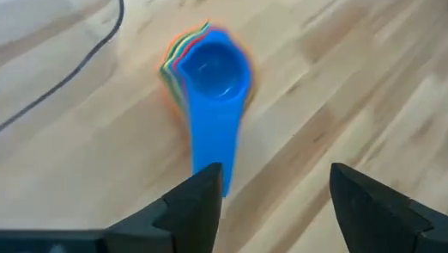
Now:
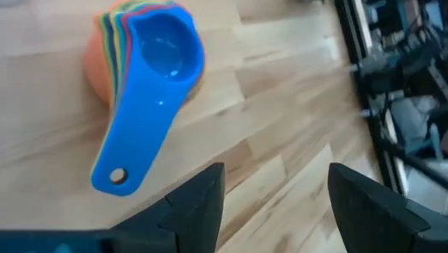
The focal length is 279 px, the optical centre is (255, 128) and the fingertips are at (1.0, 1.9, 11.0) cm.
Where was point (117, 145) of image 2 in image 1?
[202, 161]
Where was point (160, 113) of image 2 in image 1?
[224, 127]
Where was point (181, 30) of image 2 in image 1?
[223, 49]
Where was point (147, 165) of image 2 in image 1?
[229, 168]
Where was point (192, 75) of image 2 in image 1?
[243, 85]
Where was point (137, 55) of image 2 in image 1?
[193, 90]
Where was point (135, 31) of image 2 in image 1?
[185, 73]
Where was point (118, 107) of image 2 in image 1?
[193, 135]
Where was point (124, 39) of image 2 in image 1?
[179, 83]
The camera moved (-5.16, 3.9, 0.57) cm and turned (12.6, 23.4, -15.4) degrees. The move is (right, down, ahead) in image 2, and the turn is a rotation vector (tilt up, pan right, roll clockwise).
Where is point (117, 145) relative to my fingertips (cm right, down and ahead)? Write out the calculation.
Match in image 1: (202, 161)
Lens distortion: small
With the camera's turn undone = (202, 161) rotated by (-12.6, -23.4, 15.4) degrees = (41, 202)
Disparity in x = 41 - 117 = -76 px
Pixels from centre = 41 - 255 = -214 px
Depth = (focal length × move right - pixels from centre × move ahead) / disparity = (279 × (-5.16) - (-214) × 0.57) / (-76) = (-1439.64 - (-121.98)) / (-76) = -1317.66 / (-76) = 17.3 cm
Right of the camera = (x - centre x) × depth / focal length = (117 - 255) × 17.3 / 279 = -8.6 cm
Down from the camera = (y - centre y) × depth / focal length = (145 - 128) × 17.3 / 279 = 1.1 cm
From the fingertips = (right, down, depth) - fingertips = (-8.6, 1.1, 17.3) - (1.0, 1.9, 11.0) = (-9.6, -0.8, 6.3) cm
Between the fingers? no
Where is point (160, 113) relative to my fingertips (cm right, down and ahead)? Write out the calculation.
Match in image 1: (224, 127)
Lens distortion: small
With the camera's turn undone = (224, 127) rotated by (-12.6, -23.4, 15.4) degrees = (87, 167)
Disparity in x = 87 - 160 = -73 px
Pixels from centre = 87 - 255 = -168 px
Depth = (focal length × move right - pixels from centre × move ahead) / disparity = (279 × (-5.16) - (-168) × 0.57) / (-73) = (-1439.64 - (-95.76)) / (-73) = -1343.88 / (-73) = 18.4 cm
Right of the camera = (x - centre x) × depth / focal length = (160 - 255) × 18.4 / 279 = -6.3 cm
Down from the camera = (y - centre y) × depth / focal length = (113 - 128) × 18.4 / 279 = -1.0 cm
From the fingertips = (right, down, depth) - fingertips = (-6.3, -1.0, 18.4) - (1.0, 1.9, 11.0) = (-7.3, -2.9, 7.4) cm
Between the fingers? no
